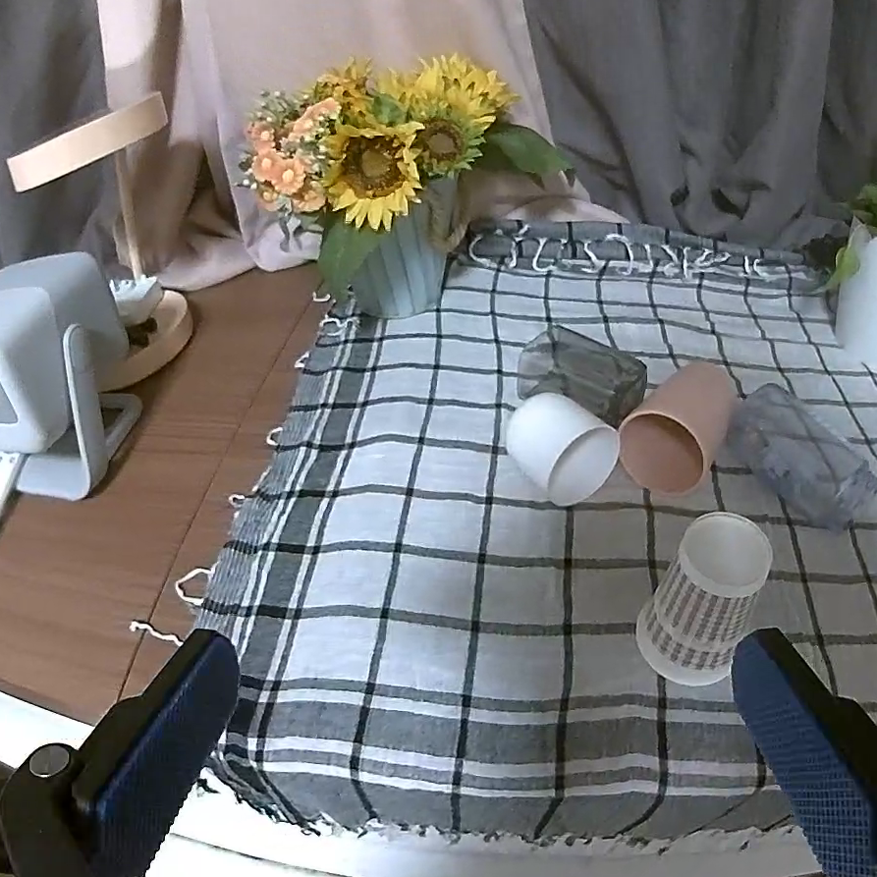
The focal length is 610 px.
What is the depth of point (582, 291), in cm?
67.3
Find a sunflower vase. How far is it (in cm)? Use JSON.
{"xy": [393, 188], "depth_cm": 45.9}
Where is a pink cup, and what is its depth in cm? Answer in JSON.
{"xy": [675, 429], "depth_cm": 43.4}
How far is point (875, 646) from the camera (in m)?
0.344
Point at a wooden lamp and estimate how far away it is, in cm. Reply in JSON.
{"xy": [91, 143], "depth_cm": 40.4}
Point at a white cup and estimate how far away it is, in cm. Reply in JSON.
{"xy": [561, 448], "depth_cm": 40.5}
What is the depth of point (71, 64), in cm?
51.4
